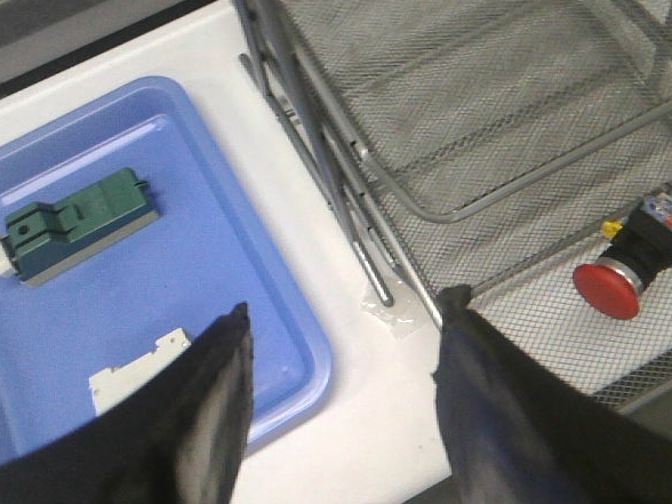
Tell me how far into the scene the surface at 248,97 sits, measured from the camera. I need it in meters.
Depth: 0.521 m.
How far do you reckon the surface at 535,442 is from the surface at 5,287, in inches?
Roughly 19.6 in.
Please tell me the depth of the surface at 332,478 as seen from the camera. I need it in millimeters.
I'd estimate 402 mm.
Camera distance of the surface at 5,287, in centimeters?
47.2 cm from the camera.
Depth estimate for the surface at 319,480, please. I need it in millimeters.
About 403 mm from the camera.
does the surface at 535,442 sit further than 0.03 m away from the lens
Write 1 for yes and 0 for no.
1
